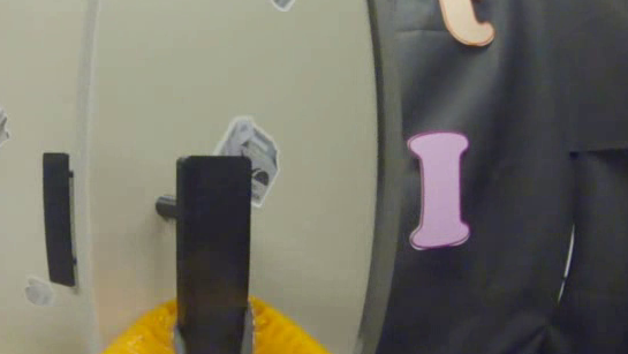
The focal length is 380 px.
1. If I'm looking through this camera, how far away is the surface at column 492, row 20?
87.6cm
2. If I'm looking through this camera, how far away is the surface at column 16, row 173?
29.0cm
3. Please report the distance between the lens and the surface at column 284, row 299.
31.5cm
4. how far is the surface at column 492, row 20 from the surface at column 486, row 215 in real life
59.1cm
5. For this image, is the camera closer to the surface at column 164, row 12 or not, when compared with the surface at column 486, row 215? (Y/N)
Y
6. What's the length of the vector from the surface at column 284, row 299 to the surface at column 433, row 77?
77.1cm
